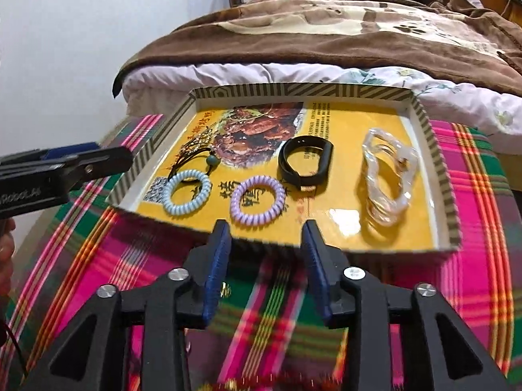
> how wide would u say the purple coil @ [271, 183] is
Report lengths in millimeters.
50 millimeters.
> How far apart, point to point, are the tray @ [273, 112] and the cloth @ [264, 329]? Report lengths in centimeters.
26.6 centimeters.
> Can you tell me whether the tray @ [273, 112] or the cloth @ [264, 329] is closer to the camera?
The cloth.
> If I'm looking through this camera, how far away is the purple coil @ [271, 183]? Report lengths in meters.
0.234 meters.
